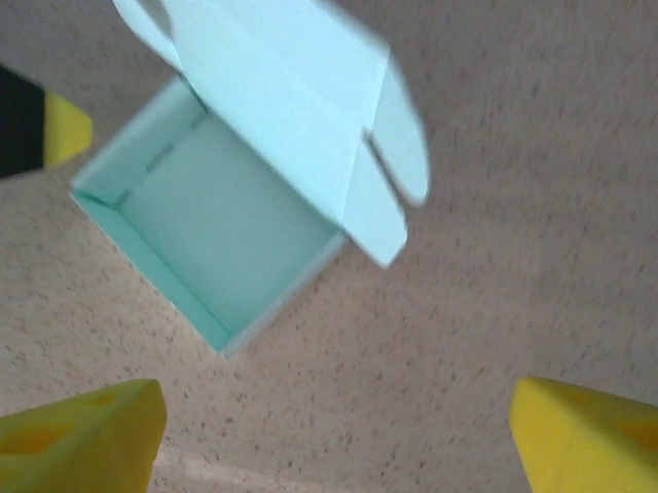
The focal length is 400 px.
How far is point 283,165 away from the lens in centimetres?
24.2

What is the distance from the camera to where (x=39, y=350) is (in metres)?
0.282

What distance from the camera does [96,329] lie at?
28.1 cm

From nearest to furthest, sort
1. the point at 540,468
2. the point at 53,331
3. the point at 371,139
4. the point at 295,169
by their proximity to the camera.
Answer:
the point at 540,468 < the point at 371,139 < the point at 295,169 < the point at 53,331

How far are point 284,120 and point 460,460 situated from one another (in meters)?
0.225

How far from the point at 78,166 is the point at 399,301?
0.257 metres

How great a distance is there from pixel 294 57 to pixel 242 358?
0.198m

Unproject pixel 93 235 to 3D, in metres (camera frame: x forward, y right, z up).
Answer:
(0.292, -0.173, 0.011)

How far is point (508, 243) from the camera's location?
0.265 meters

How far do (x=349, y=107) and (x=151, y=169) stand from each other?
21.4 centimetres

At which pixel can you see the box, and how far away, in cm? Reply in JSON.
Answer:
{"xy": [221, 221], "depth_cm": 28.4}

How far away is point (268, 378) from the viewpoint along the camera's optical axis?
0.265 meters

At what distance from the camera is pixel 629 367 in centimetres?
24.7

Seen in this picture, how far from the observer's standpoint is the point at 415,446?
0.251 metres

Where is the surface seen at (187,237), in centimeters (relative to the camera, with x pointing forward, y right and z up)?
(28.4, -10.1, 0.9)

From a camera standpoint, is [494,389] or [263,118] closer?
[263,118]

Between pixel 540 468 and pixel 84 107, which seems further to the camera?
pixel 84 107

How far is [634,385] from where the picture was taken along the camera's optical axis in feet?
0.805
